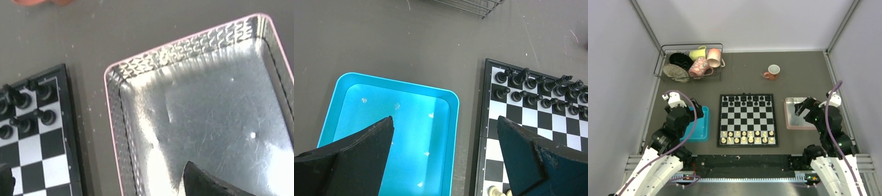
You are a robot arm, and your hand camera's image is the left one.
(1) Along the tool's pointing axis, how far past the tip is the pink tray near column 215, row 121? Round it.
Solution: around 12 cm
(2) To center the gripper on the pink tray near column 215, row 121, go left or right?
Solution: right
